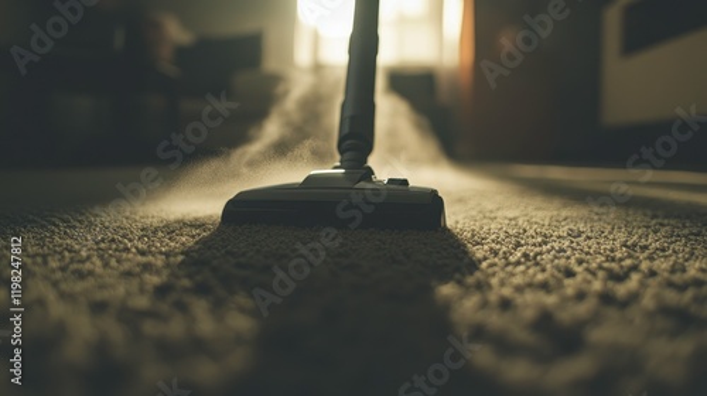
How long would the vacuum head nozzle be if I held it up to a ruler?
[A] 88.2cm
[B] 26.0cm
[C] 47.9cm
[D] 14.1cm
-> B
If I'm looking through this camera, how far away is the vacuum head nozzle?
[A] 75.8cm
[B] 52.6cm
-> A
